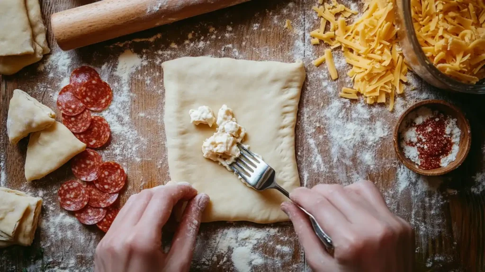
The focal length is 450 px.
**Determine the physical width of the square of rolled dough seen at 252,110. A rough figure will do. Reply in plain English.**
Around 158 mm across.

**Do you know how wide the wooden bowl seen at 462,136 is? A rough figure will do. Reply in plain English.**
89 mm

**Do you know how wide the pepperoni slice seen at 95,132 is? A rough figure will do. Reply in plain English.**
Probably around 38 mm.

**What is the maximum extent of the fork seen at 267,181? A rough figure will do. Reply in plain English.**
Best guess, 158 mm.

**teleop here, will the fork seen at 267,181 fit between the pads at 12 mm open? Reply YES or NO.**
NO.

